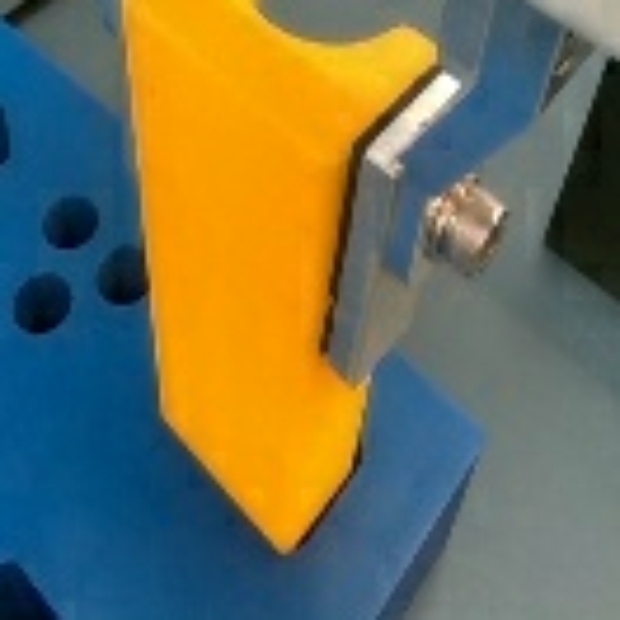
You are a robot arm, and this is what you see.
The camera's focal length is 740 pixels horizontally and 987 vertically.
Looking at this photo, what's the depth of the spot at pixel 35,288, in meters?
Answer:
0.228 meters
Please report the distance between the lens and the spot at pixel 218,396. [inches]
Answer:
6.3 inches
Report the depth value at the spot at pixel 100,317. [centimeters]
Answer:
22.0 centimeters
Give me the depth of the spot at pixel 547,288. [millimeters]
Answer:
306 millimeters
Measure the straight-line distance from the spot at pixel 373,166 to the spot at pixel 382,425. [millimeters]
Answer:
108 millimeters
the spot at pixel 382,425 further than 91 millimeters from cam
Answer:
yes
